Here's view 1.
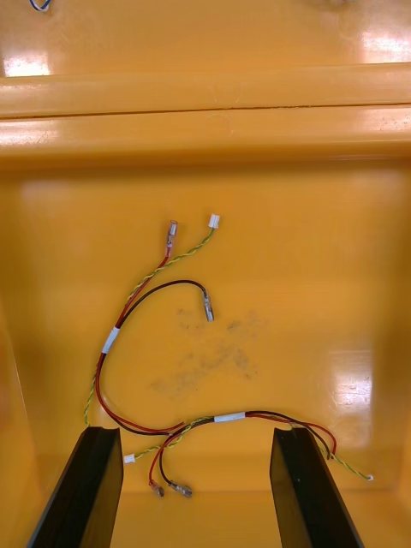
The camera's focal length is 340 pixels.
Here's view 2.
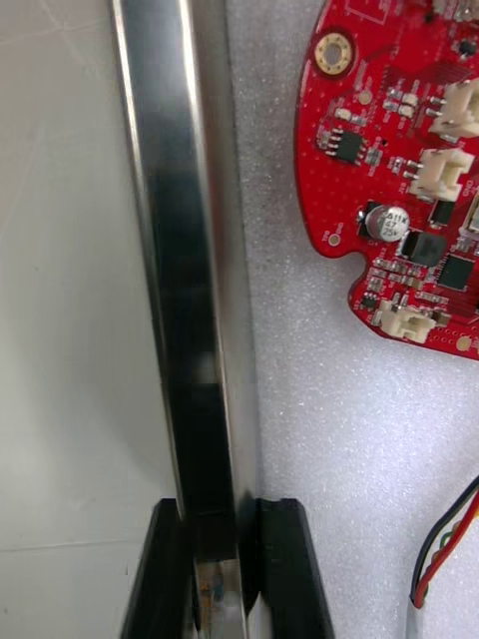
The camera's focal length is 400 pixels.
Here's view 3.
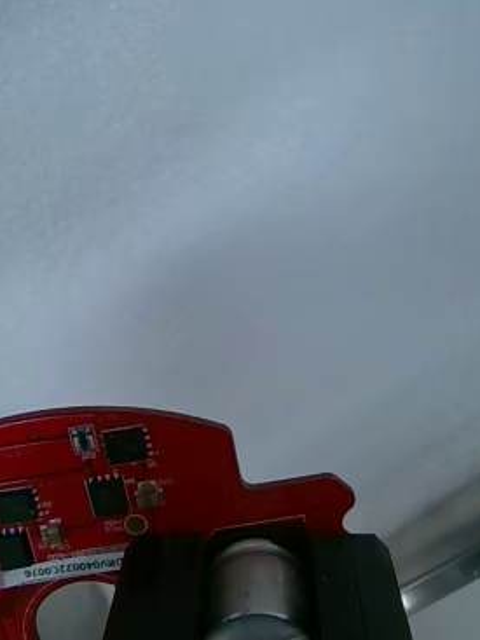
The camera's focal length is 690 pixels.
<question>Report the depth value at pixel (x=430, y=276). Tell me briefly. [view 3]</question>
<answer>It's 18.9 centimetres away.</answer>
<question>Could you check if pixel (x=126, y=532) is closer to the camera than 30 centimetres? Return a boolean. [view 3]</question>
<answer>True</answer>
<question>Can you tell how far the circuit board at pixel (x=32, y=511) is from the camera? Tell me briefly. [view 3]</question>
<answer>10.8 centimetres.</answer>
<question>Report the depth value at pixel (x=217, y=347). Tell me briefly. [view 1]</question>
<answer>I'd say 24.3 centimetres.</answer>
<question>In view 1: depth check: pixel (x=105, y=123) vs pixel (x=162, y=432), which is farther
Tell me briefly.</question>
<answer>Pixel (x=162, y=432), I'd say.</answer>
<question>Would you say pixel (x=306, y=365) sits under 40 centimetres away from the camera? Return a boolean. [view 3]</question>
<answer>True</answer>
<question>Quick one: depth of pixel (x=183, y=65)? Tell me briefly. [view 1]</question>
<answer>It's roughly 19.1 centimetres from the lens.</answer>
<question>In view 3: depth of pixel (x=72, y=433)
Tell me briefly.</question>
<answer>Somewhere near 10.4 centimetres.</answer>
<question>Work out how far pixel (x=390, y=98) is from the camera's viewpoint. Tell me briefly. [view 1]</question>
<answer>Somewhere near 13.8 centimetres.</answer>
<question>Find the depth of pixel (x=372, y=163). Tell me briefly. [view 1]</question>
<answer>Its depth is about 20.7 centimetres.</answer>
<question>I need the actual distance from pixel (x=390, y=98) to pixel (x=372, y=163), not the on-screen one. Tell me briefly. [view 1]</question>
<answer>roughly 7.5 centimetres</answer>
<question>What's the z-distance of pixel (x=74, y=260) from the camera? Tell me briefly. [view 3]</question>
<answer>17.5 centimetres from the camera.</answer>
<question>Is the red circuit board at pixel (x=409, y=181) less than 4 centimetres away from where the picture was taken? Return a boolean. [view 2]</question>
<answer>False</answer>
